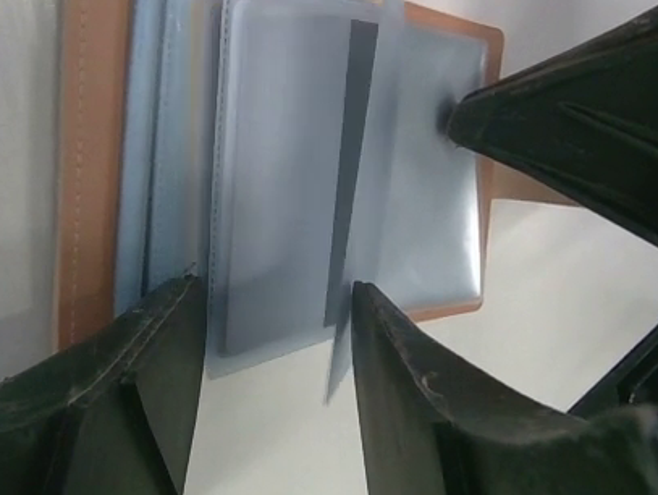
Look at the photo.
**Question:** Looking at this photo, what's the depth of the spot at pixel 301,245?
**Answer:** 178 millimetres

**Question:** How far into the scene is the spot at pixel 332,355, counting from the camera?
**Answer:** 210 millimetres

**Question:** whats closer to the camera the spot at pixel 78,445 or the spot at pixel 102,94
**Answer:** the spot at pixel 78,445

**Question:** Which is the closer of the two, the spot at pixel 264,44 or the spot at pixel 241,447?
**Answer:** the spot at pixel 264,44

